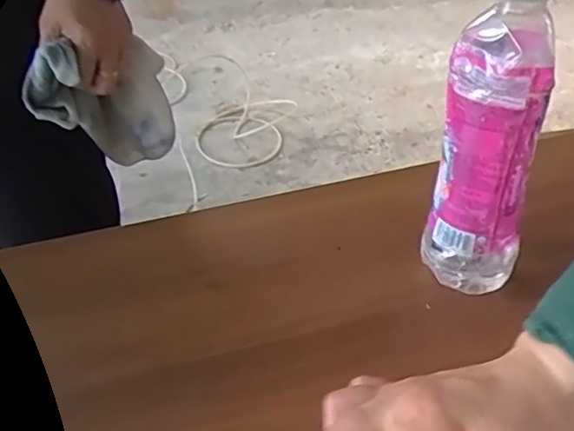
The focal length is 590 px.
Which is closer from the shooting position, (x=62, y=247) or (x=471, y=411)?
(x=471, y=411)

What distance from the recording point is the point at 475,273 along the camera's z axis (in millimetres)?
394

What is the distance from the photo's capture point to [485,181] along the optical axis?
35.3 cm

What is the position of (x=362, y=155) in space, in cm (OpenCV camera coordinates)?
(21.0, -16.8, 163.0)

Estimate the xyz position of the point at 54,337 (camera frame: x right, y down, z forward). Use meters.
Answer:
(-0.157, 0.082, 0.396)

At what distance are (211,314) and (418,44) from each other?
73.78 inches

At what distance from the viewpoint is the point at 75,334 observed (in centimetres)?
39.6

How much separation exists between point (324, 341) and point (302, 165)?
1.218 metres

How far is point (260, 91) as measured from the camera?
1.817 m

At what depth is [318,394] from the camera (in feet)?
1.174

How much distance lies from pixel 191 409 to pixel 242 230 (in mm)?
161

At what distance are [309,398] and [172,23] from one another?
79.71 inches

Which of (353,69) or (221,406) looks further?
(353,69)

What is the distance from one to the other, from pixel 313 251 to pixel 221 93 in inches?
56.23

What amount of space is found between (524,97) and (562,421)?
16.5 centimetres

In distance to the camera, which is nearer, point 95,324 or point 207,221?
point 95,324

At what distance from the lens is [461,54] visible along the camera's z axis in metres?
0.330

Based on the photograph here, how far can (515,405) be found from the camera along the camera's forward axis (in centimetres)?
27.1

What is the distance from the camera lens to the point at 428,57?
2016mm

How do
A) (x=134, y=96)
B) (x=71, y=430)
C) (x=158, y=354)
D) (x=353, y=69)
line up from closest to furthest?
(x=71, y=430)
(x=158, y=354)
(x=134, y=96)
(x=353, y=69)

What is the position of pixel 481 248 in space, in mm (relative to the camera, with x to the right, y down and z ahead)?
(127, 22, 382)

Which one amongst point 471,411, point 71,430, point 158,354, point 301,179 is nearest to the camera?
point 471,411

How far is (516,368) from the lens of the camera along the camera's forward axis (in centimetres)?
29.1
